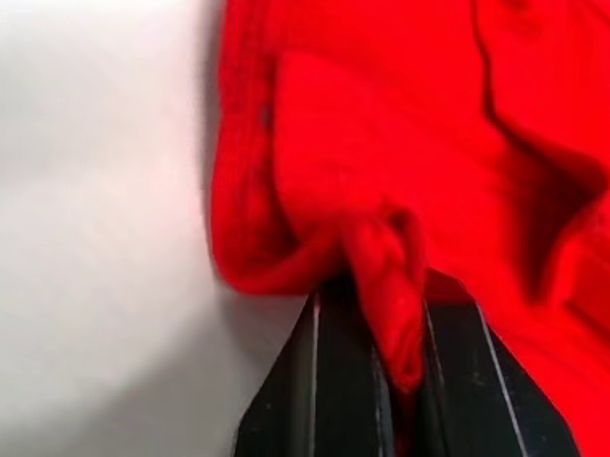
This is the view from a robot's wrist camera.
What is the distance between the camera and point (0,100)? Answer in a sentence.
The distance between the lens and point (0,100) is 9.2 cm.
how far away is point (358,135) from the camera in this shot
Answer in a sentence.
The estimated depth of point (358,135) from the camera is 10.7 cm.
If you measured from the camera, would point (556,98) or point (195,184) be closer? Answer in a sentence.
Comparing how far point (556,98) and point (195,184) are from the camera, the nearer is point (195,184).
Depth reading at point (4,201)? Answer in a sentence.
The range from the camera to point (4,201) is 8.7 cm.
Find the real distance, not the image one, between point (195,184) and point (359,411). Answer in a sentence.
A string stretched from point (195,184) to point (359,411) would measure 5.1 cm.
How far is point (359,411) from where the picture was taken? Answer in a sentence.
The distance between the lens and point (359,411) is 6.0 cm.
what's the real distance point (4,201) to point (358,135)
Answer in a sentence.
The estimated distance from point (358,135) to point (4,201) is 5.5 cm.
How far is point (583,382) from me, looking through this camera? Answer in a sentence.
From the lens, point (583,382) is about 12.0 cm away.
